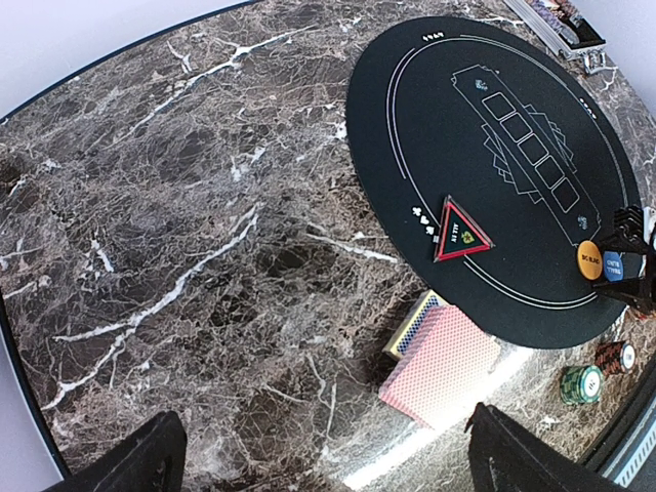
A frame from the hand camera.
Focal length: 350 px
Is the red triangle marker located on the left relative to the gripper in this image?
Answer:
no
Along the approach vector, what's the offset from the TCP to the red triangle marker?
Answer:
237 mm
